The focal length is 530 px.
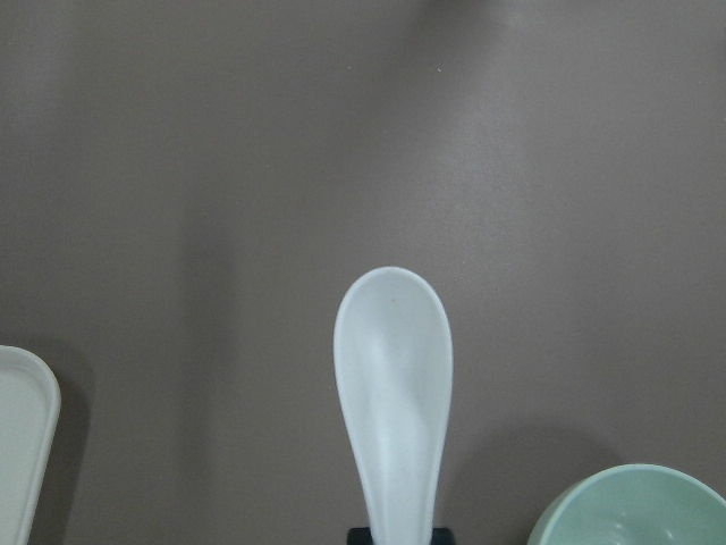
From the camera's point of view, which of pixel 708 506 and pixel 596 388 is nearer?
pixel 708 506

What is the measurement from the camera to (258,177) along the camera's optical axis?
14.45 inches

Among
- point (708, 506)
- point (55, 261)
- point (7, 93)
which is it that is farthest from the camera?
point (7, 93)

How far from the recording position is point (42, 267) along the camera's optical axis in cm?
32.4

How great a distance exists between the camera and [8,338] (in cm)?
30.7

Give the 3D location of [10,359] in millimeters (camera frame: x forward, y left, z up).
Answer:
(296, 199, -47)

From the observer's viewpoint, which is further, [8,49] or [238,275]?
[8,49]

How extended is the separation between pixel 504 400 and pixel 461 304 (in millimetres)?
67

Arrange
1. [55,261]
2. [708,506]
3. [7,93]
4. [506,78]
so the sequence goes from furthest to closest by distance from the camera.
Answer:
1. [506,78]
2. [7,93]
3. [55,261]
4. [708,506]

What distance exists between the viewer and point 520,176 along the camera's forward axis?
397 millimetres

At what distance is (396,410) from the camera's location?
23.4 centimetres

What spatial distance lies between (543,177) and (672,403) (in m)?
0.180

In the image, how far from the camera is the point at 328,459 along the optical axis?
308mm

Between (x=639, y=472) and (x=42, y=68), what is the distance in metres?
0.461

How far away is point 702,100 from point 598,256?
0.642ft

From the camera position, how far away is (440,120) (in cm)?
40.5

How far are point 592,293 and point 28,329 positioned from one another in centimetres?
36.4

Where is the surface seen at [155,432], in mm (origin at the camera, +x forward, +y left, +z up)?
(300, 118, -89)

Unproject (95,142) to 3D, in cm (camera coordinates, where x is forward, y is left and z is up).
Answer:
(36.0, 18.3, 9.1)

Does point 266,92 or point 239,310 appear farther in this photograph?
point 266,92

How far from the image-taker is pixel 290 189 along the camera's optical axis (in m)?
0.367

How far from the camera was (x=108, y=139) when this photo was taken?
36.2 centimetres

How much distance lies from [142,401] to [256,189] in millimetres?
155
